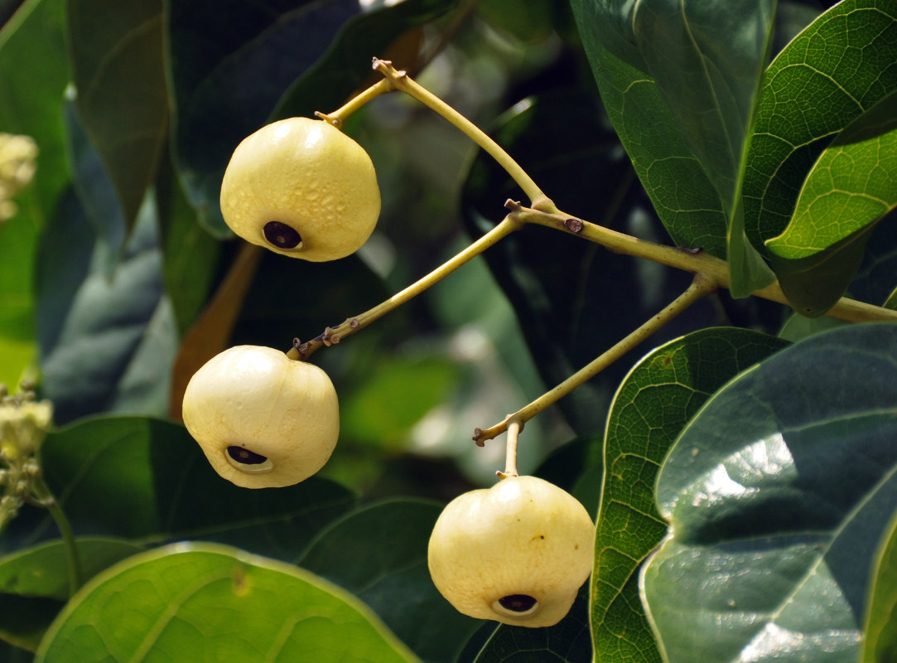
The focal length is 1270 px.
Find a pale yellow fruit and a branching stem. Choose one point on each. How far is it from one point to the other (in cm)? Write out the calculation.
Pale yellow fruit: pixel (513, 552), depth: about 26.4 cm
Branching stem: pixel (605, 358), depth: about 27.2 cm
Difference in the image plane: about 4.5 cm
Depth difference = 27.2 - 26.4 = 0.8 cm
Distance = sqrt(difference in the image plane^2 + depth difference^2) = sqrt(4.5^2 + 0.8^2) = 4.6 cm
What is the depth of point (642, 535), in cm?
28.0
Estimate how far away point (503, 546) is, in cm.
26.4
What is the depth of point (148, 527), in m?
0.394
